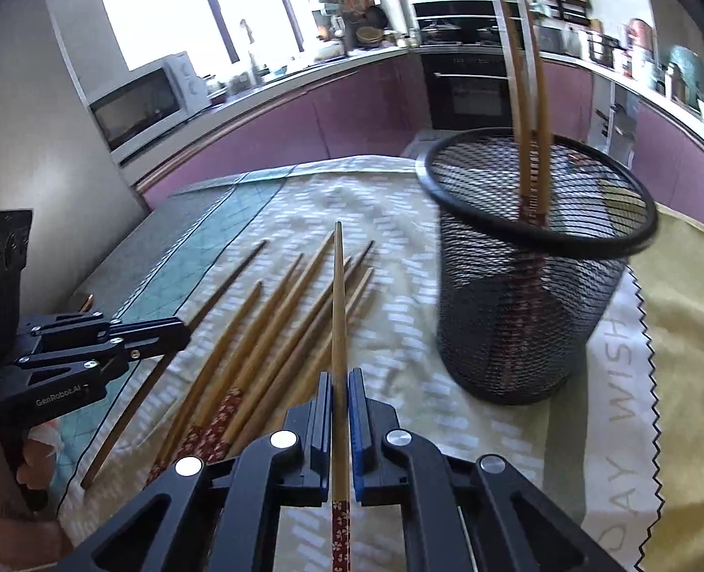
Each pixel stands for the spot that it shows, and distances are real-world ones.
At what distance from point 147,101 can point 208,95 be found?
0.904ft

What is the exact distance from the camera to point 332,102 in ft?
3.62

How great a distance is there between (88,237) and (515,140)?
57.5 centimetres

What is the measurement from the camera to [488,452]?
0.11 m

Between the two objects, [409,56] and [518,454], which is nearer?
[518,454]

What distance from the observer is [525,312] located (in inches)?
3.29

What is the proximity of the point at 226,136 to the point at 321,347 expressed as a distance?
2.463 ft

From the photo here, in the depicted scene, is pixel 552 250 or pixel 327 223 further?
pixel 327 223

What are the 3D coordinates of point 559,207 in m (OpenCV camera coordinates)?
(0.088, -0.035, 0.105)

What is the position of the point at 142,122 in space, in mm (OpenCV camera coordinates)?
(-588, -486, 625)

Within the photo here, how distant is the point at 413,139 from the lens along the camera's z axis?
211.6 cm

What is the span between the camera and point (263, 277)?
22.7cm

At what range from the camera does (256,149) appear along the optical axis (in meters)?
0.81

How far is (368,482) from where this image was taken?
6.3cm

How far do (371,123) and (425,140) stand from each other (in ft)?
3.08

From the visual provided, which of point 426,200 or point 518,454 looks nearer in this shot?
point 518,454

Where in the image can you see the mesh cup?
(533, 310)

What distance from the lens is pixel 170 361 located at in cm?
18.7
